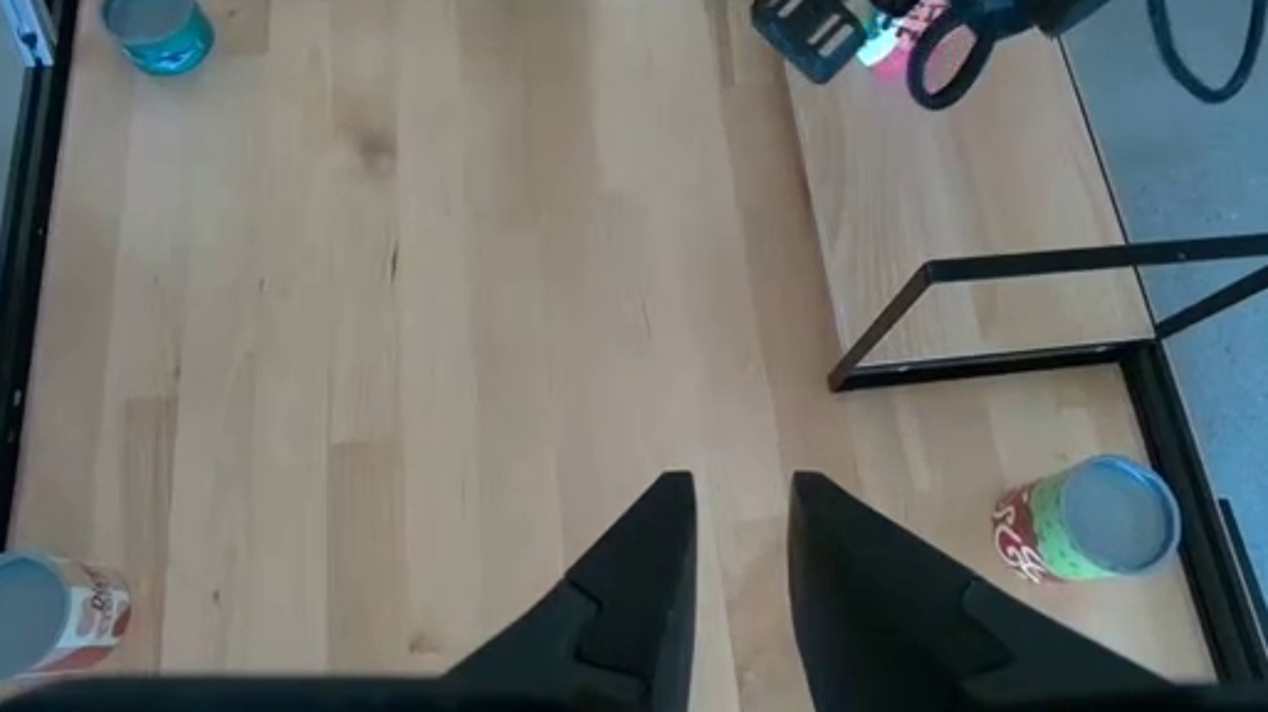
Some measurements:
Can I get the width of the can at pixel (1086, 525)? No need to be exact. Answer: The can at pixel (1086, 525) is roughly 6 cm across.
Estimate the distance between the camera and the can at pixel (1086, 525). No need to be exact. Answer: Seen from the camera, the can at pixel (1086, 525) lies at a depth of 42 cm.
